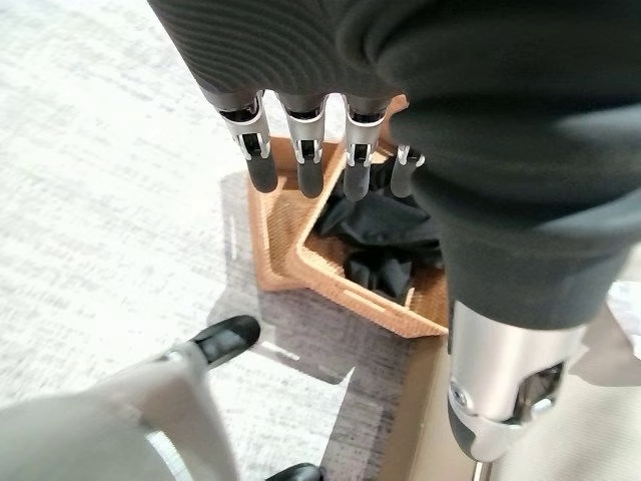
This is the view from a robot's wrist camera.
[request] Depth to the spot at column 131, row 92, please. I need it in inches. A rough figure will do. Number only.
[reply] 25
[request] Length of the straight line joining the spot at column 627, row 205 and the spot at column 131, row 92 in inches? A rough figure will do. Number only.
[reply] 32
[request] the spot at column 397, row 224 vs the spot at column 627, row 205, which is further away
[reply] spot at column 397, row 224
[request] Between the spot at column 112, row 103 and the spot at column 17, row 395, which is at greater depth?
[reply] spot at column 112, row 103
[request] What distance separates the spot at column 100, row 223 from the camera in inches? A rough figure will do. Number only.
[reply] 22
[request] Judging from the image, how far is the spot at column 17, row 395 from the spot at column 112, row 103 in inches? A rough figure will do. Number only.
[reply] 21
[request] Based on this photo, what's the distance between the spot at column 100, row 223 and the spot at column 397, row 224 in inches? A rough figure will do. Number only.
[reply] 21
